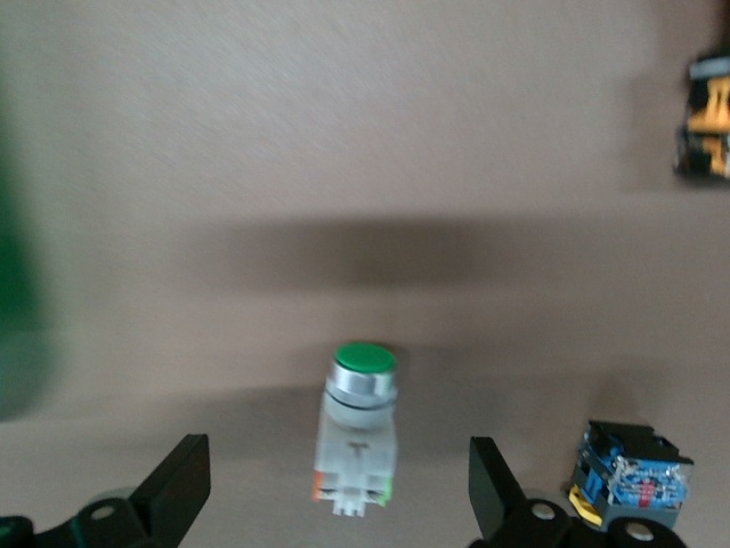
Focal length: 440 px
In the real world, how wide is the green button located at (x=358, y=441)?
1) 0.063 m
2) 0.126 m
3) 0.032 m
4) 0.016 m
3
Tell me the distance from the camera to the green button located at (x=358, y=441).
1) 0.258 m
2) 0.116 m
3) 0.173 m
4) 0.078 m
3
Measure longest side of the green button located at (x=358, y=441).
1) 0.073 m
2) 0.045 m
1
